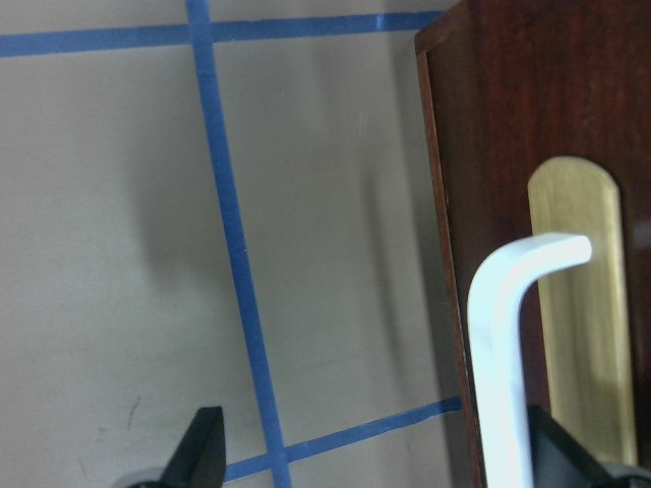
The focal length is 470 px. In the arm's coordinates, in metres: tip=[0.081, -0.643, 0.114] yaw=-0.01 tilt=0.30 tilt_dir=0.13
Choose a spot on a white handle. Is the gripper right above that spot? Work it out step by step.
White handle: pixel (502, 279)
Spot straight below the gripper: (293, 332)
Gap right in the image ≈ 0.033 m
Gap up in the image ≈ 0.049 m
Image right, in the arm's axes = (cos(yaw), sin(yaw)) = (cos(-0.01), sin(-0.01)) = (1.000, -0.010)
Image up, in the arm's axes = (-sin(yaw), cos(yaw)) = (0.010, 1.000)
Move = gap right × image right + gap up × image up = 0.033 × (1.000, -0.010) + 0.049 × (0.010, 1.000) = (0.033, 0.049) m
Target = tip + move = (0.081, -0.643) + (0.033, 0.049) = (0.114, -0.594) m
Distance to move = √(0.033² + 0.049²) = 0.059 m
Lined up (within 0.02 m)? 0.059 ≥ 0.02, so no
